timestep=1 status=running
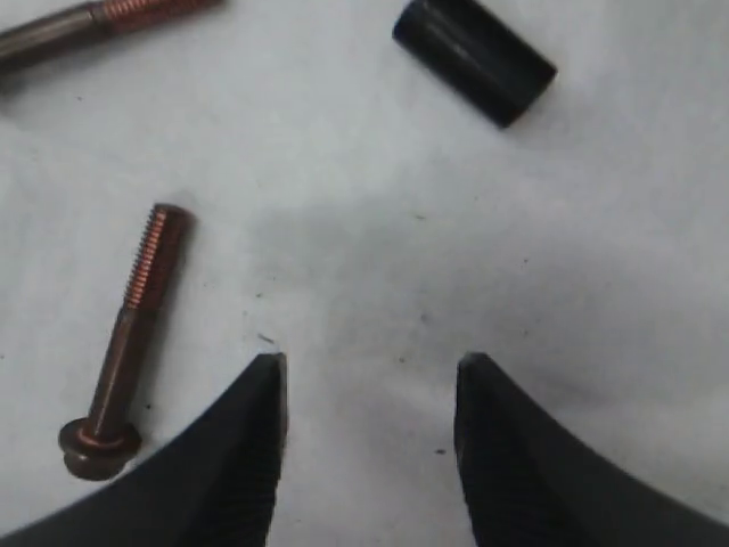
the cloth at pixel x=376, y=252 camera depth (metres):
0.15
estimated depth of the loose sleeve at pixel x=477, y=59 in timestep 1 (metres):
0.12
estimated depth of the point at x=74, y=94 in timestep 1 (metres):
0.15
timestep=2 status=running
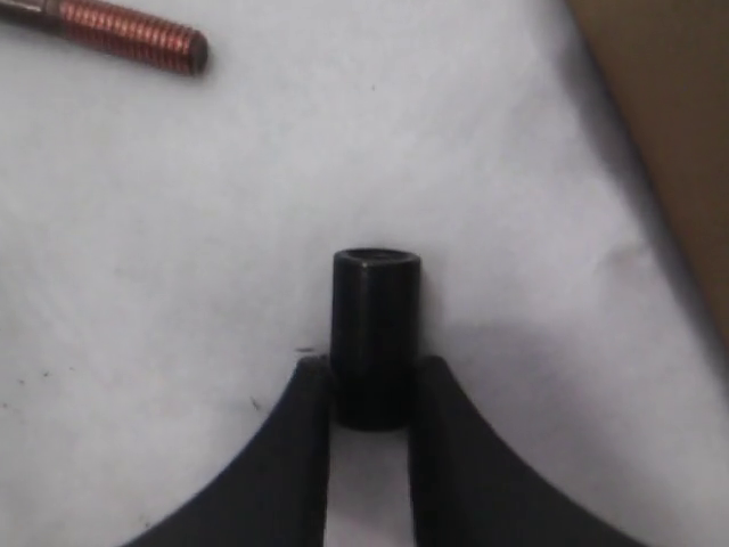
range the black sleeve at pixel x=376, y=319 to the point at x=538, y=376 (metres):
0.04
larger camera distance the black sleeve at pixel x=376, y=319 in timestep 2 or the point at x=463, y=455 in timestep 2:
black sleeve at pixel x=376, y=319 in timestep 2
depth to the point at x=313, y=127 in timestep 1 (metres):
0.14
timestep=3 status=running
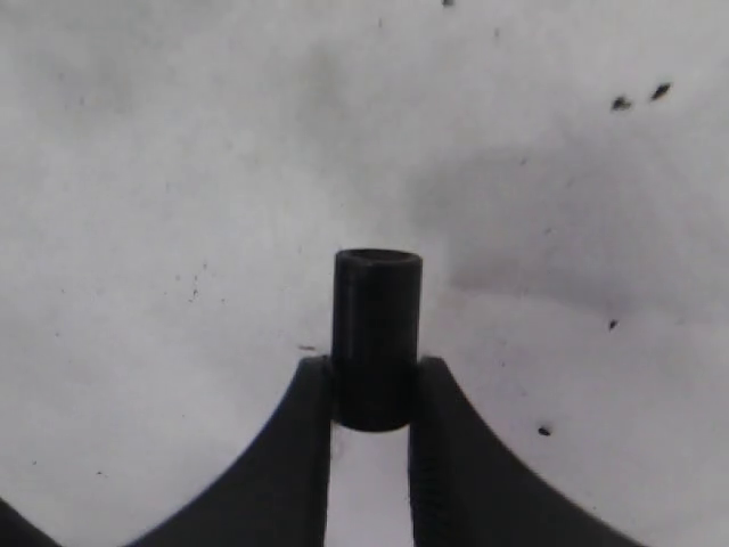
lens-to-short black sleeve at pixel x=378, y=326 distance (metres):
0.11
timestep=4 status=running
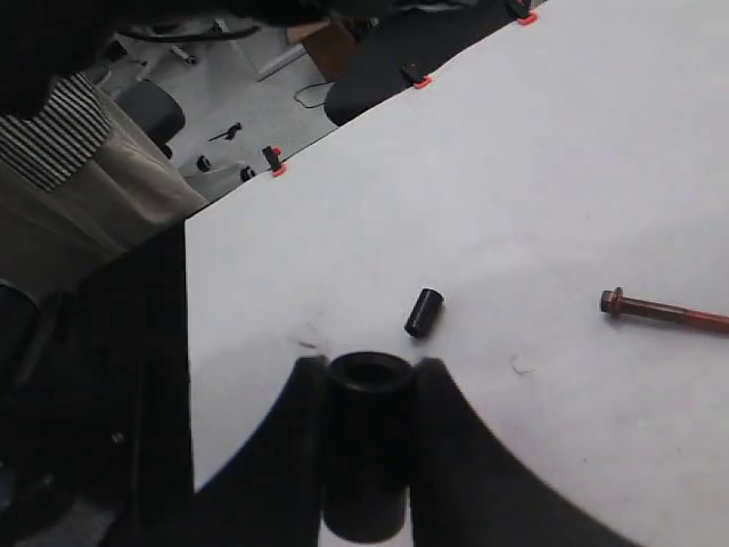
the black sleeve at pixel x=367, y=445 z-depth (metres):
0.10
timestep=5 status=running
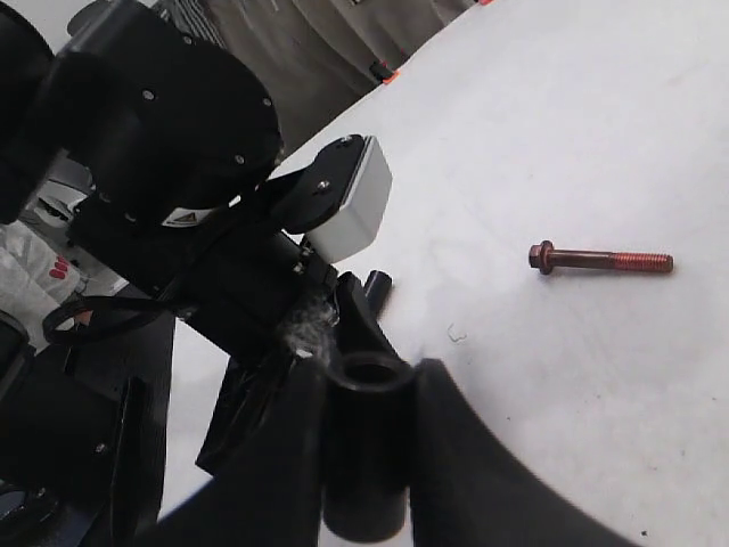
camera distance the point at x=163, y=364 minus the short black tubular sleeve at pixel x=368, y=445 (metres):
0.44
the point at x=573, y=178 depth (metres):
0.38
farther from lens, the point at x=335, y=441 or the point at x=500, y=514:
point at x=335, y=441
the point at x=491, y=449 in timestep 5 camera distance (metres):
0.08
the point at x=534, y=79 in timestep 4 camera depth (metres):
0.55
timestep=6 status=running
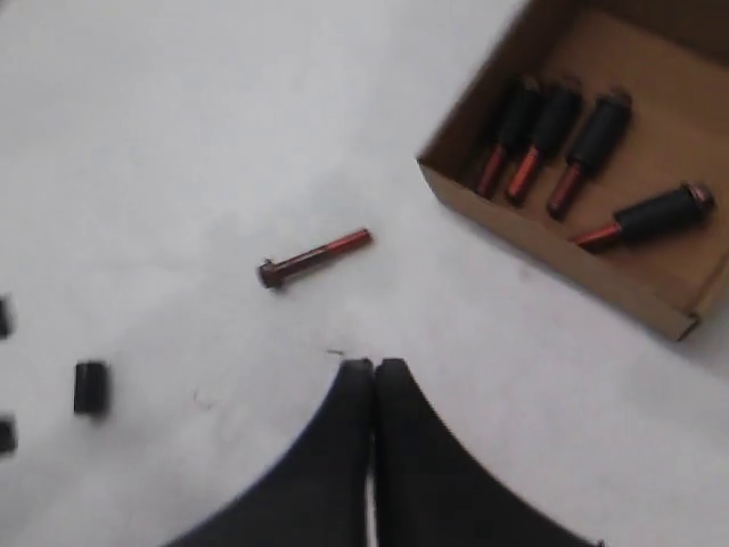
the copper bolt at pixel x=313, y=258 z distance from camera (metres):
0.33
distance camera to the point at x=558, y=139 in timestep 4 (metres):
0.48
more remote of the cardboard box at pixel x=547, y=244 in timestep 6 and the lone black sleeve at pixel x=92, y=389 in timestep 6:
lone black sleeve
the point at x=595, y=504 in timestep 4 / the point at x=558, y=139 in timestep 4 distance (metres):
0.30
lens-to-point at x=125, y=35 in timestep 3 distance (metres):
0.16
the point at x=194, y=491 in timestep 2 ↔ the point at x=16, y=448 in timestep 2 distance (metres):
0.04
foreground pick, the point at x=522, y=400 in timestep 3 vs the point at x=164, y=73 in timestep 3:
point at x=164, y=73 in timestep 3
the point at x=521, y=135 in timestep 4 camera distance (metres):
0.50
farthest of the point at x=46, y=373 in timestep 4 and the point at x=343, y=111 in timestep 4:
point at x=343, y=111 in timestep 4
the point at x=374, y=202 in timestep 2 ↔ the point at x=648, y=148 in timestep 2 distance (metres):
0.05
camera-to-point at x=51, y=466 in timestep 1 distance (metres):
0.16
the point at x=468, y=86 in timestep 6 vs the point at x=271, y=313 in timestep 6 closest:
point at x=468, y=86 in timestep 6
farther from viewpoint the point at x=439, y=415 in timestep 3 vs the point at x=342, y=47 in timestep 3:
point at x=342, y=47 in timestep 3
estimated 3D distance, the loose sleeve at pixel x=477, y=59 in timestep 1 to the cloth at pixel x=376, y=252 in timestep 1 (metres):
0.05
